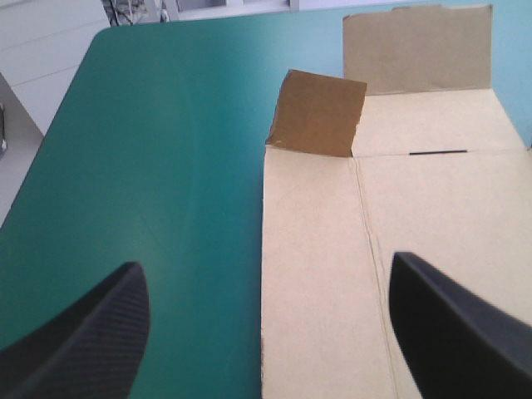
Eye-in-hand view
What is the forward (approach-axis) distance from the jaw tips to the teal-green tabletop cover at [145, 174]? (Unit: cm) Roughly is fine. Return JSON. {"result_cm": 33}
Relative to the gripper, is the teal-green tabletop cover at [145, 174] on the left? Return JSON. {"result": true}
